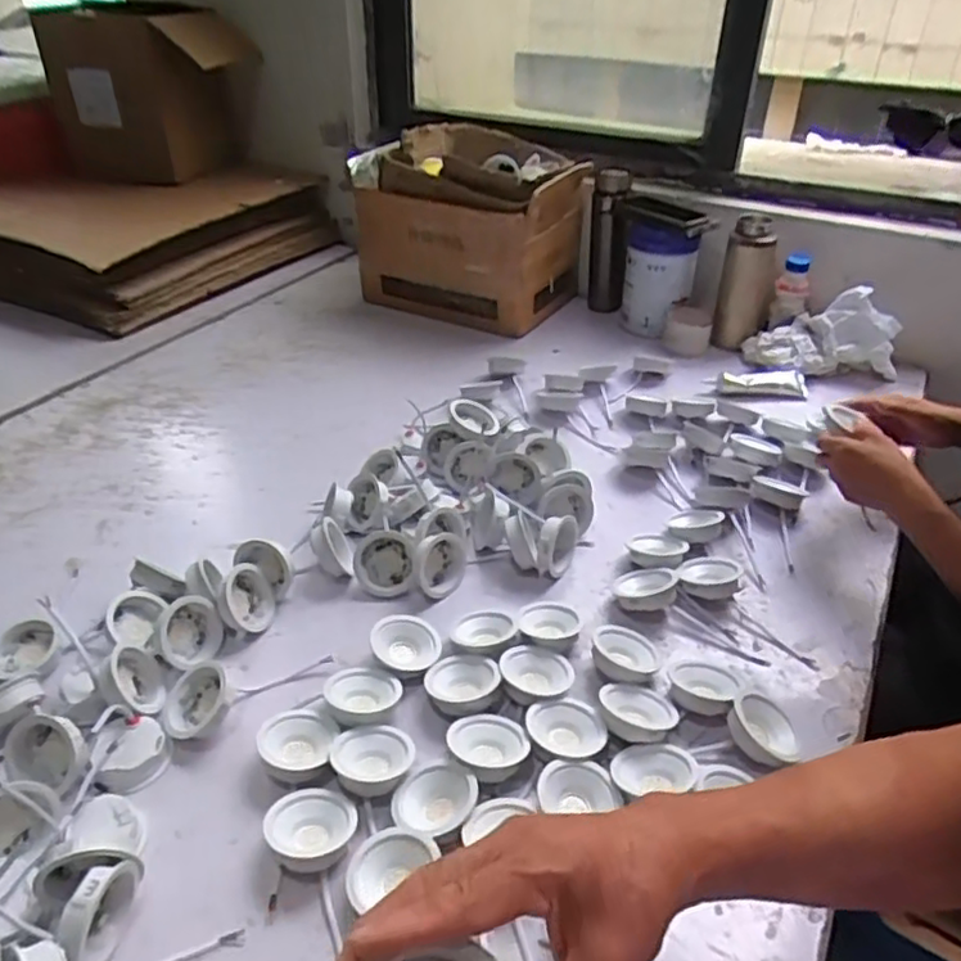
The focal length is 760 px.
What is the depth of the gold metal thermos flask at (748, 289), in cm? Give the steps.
Opposite edges: (759, 214), (735, 349)
Real size ≈ 24.2 cm
Size in pixels = √((759 − 735)² + (349 − 214)²) = 137 px
Depth = focal length × real size ÷ size in pixels = 760 × 24.2 ÷ 137 = 134.2 cm
